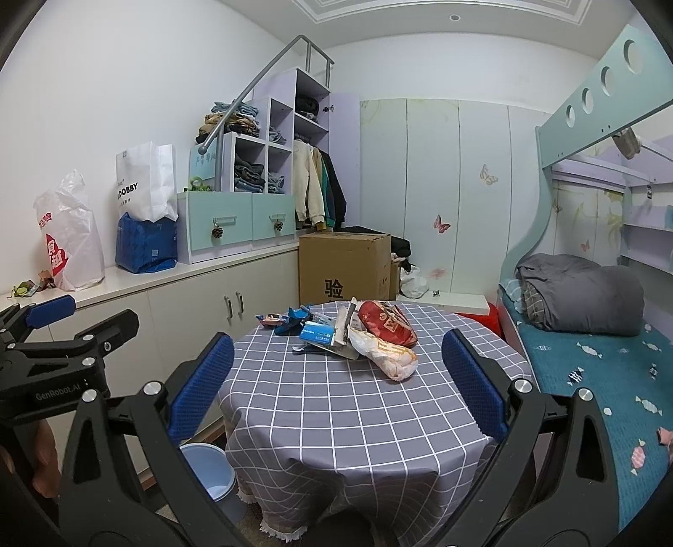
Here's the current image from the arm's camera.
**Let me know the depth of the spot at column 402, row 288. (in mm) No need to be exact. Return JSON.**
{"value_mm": 1740}

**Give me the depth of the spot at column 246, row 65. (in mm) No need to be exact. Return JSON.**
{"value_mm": 1419}

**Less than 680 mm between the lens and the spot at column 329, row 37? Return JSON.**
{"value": false}

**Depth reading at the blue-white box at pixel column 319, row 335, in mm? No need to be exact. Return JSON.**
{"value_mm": 466}

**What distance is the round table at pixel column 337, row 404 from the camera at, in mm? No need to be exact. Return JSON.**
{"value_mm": 329}

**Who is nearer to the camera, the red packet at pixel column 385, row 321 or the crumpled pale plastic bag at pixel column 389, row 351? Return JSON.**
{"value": "crumpled pale plastic bag"}

